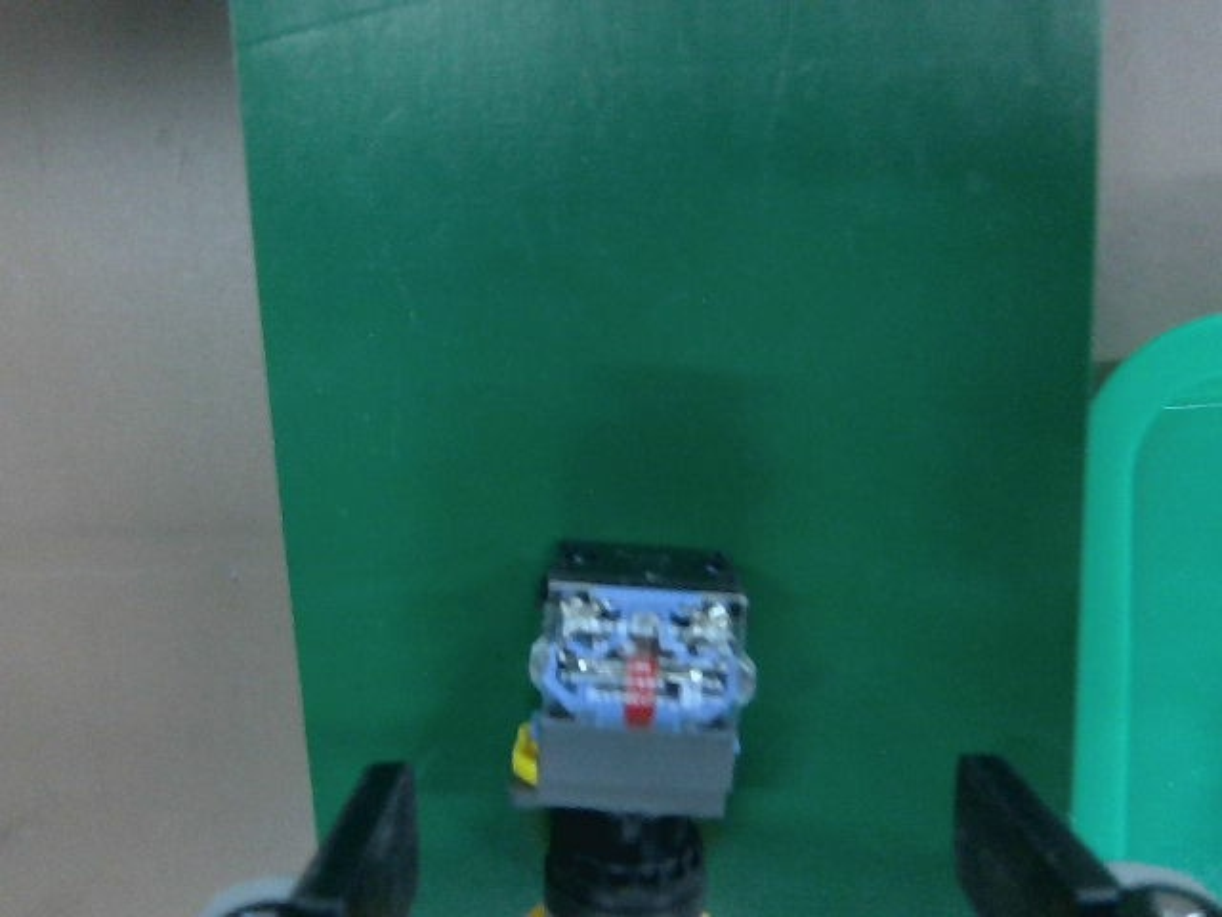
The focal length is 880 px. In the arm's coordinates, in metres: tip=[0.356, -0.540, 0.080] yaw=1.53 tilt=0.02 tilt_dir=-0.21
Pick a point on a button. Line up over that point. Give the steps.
Button: at (638, 696)
Where the gripper would land: (682, 784)
Offset right in the image ~ -0.008 m
Offset up in the image ~ 0.022 m
Image right, in the arm's axes = (cos(yaw), sin(yaw)) = (cos(1.53), sin(1.53)) = (0.041, 0.999)
Image up, in the arm's axes = (-sin(yaw), cos(yaw)) = (-0.999, 0.041)
Move = offset right * image right + offset up * image up = -0.008 * (0.041, 0.999) + 0.022 * (-0.999, 0.041) = (-0.022, -0.007) m
Goal = tip + move = (0.356, -0.540) + (-0.022, -0.007) = (0.334, -0.547) m
Length of the move = sqrt((-0.022)**2 + (-0.007)**2) = 0.023 m
Already lined up (within 0.02 m)? 0.023 >= 0.02, so no
